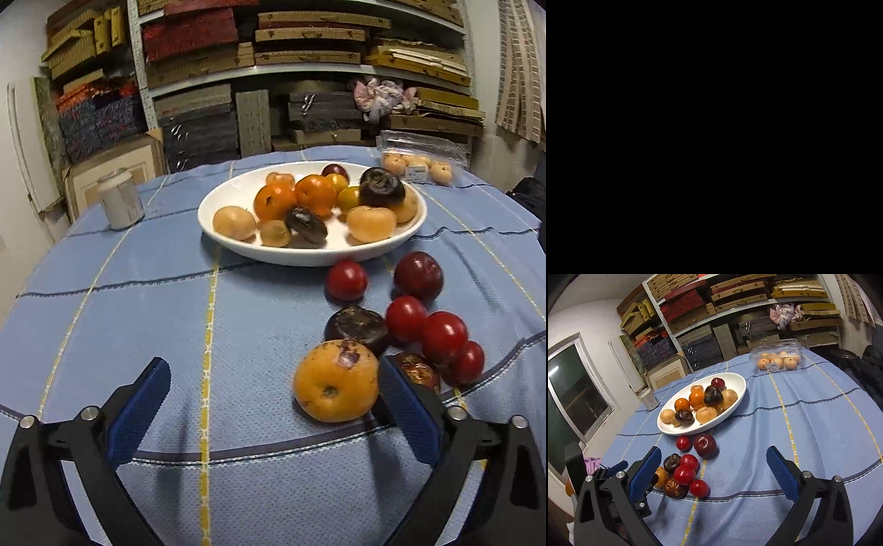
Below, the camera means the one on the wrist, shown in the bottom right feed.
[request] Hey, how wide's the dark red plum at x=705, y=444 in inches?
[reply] 1.5 inches
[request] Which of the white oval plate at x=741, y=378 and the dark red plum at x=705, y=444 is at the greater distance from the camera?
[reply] The white oval plate
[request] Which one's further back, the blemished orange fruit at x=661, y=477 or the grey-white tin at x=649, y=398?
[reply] The grey-white tin
